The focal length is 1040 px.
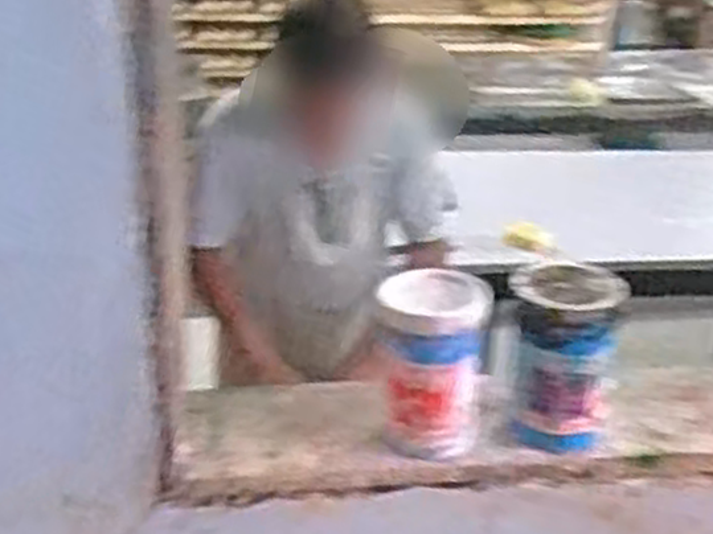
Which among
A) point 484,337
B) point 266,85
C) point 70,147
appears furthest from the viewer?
point 266,85

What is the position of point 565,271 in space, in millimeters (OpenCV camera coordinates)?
(184, 4, 935)

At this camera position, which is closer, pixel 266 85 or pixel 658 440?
pixel 658 440

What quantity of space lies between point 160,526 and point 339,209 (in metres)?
1.14

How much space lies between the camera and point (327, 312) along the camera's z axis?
2.01 meters

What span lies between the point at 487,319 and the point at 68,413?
35.7 cm

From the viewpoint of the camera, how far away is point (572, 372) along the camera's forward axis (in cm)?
90.1

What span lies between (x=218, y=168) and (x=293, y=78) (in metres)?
0.23

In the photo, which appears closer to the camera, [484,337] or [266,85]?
[484,337]

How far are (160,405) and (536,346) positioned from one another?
1.043ft

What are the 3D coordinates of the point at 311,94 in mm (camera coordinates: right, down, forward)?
(-86, -323, 1939)

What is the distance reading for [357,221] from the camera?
198.4 centimetres

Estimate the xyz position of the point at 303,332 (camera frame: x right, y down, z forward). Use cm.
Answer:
(-10.4, 12.6, 201.5)

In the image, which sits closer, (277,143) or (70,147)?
(70,147)

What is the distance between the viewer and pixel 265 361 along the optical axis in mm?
2044

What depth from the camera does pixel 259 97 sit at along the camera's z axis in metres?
1.97

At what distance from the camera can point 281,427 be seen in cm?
96.1

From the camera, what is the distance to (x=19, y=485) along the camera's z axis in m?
0.88

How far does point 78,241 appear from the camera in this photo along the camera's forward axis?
2.745ft

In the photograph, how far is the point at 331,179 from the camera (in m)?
1.98

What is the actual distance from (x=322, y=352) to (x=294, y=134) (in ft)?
1.38

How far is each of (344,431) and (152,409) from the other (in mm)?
193

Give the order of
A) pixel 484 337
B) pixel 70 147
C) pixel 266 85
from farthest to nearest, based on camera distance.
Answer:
pixel 266 85 → pixel 484 337 → pixel 70 147
